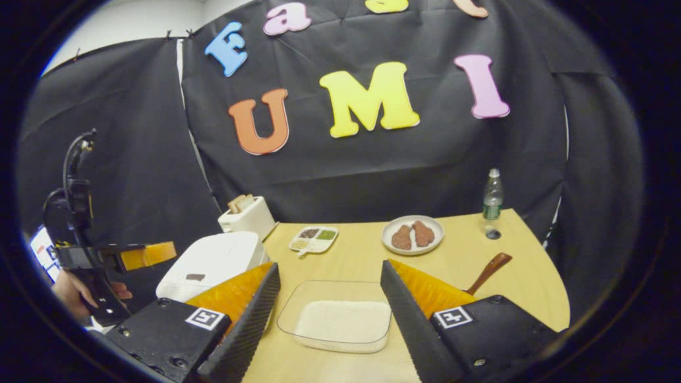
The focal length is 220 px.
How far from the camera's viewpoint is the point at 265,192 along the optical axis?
37.32 inches

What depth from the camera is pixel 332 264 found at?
61.5 cm

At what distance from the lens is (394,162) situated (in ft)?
2.664

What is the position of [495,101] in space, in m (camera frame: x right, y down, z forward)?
(0.630, -0.392, 0.601)

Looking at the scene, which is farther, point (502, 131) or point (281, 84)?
point (281, 84)

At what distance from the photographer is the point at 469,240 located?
556 mm

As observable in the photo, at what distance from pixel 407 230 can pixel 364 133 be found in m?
0.449

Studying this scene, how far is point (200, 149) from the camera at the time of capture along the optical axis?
85.3 cm

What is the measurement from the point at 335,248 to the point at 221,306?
0.633m

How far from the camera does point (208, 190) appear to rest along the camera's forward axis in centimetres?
88.2

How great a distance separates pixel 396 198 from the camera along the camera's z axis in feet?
2.794

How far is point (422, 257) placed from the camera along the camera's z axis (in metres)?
0.557

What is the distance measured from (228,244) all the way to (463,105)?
0.953 metres

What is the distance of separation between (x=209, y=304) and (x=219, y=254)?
0.437m

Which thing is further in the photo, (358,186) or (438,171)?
(358,186)

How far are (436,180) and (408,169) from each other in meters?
0.129

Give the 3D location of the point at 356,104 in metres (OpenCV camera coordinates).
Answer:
(0.068, -0.395, 0.786)

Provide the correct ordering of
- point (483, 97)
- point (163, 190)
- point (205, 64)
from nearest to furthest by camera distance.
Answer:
point (483, 97) → point (205, 64) → point (163, 190)

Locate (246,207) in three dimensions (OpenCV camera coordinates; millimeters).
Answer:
(-361, 73, 764)

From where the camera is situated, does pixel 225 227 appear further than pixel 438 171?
No

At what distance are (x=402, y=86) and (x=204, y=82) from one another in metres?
0.904

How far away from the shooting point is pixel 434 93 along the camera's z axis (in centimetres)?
68.6

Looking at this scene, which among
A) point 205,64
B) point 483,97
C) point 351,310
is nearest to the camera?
point 351,310
